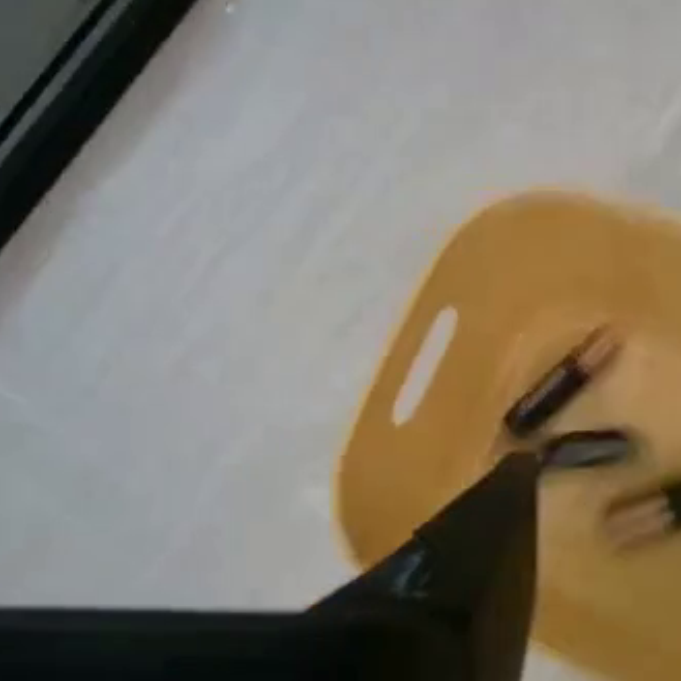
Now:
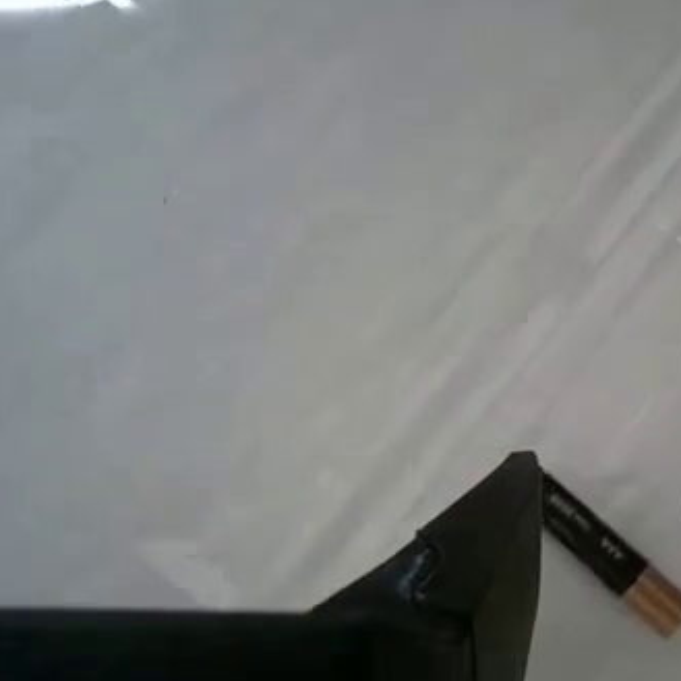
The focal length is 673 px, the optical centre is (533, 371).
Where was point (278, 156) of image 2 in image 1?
out of view
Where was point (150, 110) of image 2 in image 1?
out of view
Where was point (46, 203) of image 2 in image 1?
[428, 31]
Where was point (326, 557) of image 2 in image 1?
[676, 214]
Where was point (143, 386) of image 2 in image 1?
[526, 131]
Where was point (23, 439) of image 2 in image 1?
[455, 175]
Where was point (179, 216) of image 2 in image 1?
[521, 23]
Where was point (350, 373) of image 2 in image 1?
[667, 101]
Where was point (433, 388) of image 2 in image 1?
out of view
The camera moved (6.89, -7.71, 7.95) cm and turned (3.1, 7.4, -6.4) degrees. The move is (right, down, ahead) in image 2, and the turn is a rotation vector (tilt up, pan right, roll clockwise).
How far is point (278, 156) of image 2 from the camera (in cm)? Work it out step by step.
Match in image 1: out of view, so can't triangulate
Depth ≈ 17.8 cm
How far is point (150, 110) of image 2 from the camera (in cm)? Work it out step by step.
Match in image 1: out of view, so can't triangulate
Depth ≈ 18.2 cm
